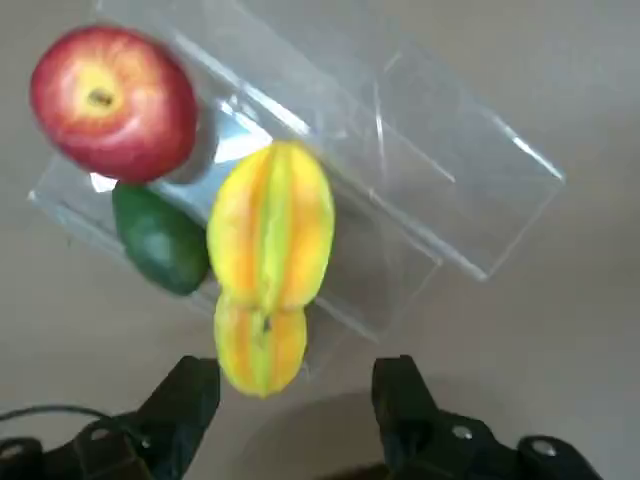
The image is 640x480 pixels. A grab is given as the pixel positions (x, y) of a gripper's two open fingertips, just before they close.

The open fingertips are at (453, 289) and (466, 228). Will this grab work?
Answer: Yes

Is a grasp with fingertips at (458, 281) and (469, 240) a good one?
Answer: Yes

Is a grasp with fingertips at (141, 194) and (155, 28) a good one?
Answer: Yes

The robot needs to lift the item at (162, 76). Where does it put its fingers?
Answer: [[109, 186], [154, 27]]

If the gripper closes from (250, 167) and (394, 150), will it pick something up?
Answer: No

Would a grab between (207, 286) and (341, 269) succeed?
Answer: Yes

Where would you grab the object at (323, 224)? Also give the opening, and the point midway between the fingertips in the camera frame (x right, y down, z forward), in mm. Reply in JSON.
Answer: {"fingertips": [[196, 226], [343, 228]], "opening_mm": 90, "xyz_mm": [-32, -10, 239]}

